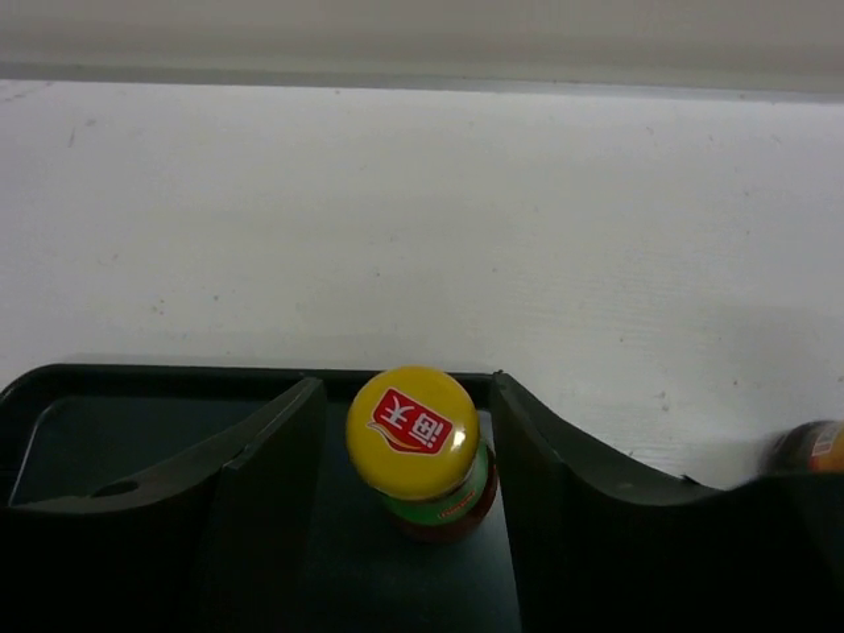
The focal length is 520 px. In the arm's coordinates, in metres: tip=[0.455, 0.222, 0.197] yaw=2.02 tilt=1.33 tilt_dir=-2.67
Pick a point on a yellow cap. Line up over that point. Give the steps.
Yellow cap: pixel (412, 433)
Going straight down, the gripper lands at: (406, 388)
Offset right in the picture ≈ 0.004 m
Offset up in the picture ≈ -0.017 m
Picture right, in the arm's axes = (cos(yaw), sin(yaw)) = (cos(2.02), sin(2.02)) = (-0.434, 0.901)
Picture up, in the arm's axes = (-sin(yaw), cos(yaw)) = (-0.901, -0.434)
Move = offset right · picture right + offset up · picture up = 0.004 · (-0.434, 0.901) + (-0.017) · (-0.901, -0.434) = (0.014, 0.011) m
Goal = tip + move = (0.455, 0.222) + (0.014, 0.011) = (0.469, 0.233) m
Distance to move = √(0.014² + 0.011²) = 0.018 m
Already lined up (within 0.02 m)? 0.018 < 0.02, so yes
